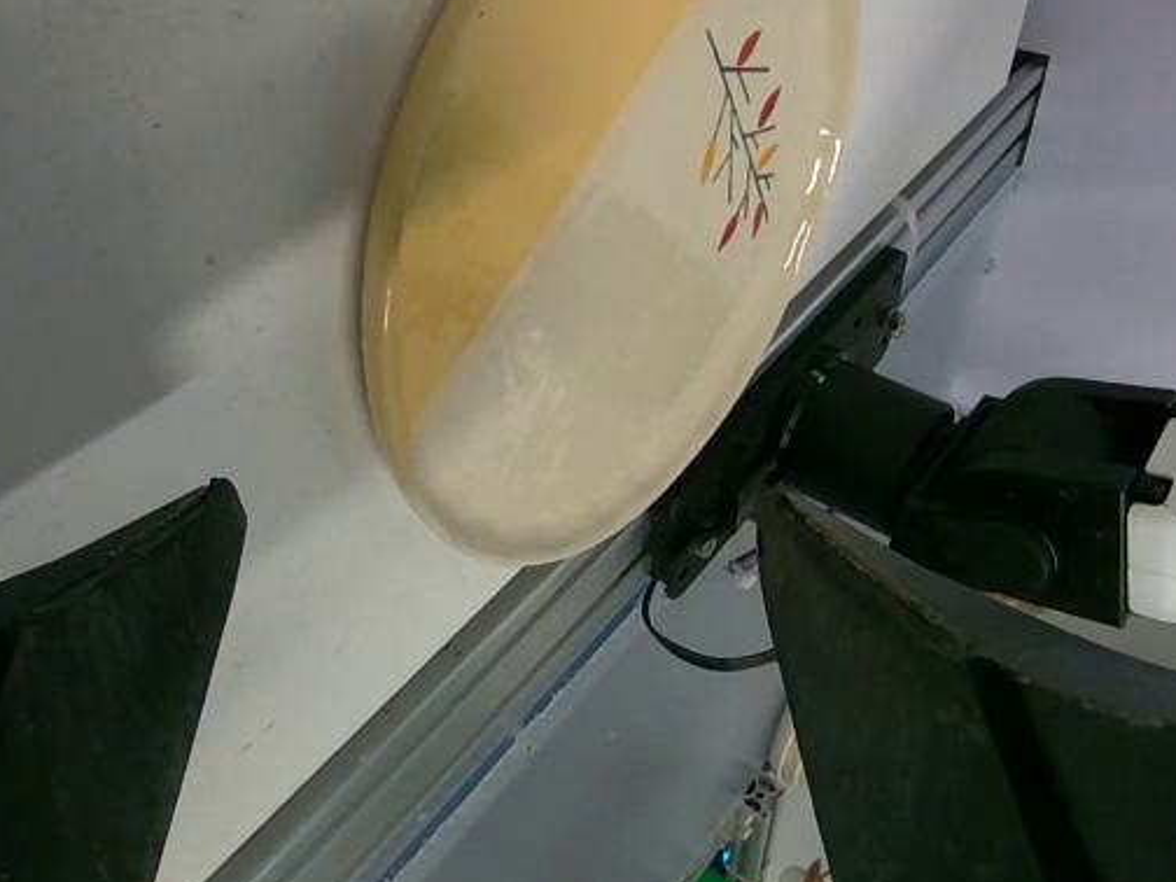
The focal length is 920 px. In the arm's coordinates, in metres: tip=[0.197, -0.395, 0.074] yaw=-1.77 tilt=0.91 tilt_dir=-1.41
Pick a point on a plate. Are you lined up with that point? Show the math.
Plate: at (617, 141)
Going straight down, the gripper lands at: (263, 370)
Offset right in the image ≈ 0.104 m
Offset up in the image ≈ 0.022 m
Image right, in the arm's axes = (cos(yaw), sin(yaw)) = (cos(-1.77), sin(-1.77)) = (-0.198, -0.980)
Image up, in the arm's axes = (-sin(yaw), cos(yaw)) = (0.980, -0.198)
Move = offset right · image right + offset up · image up = 0.104 · (-0.198, -0.980) + 0.022 · (0.980, -0.198) = (0.001, -0.106) m
Target = tip + move = (0.197, -0.395) + (0.001, -0.106) = (0.198, -0.501) m
Length of the move = √(0.001² + (-0.106)²) = 0.106 m
Lined up (within 0.02 m)? 0.106 ≥ 0.02, so no
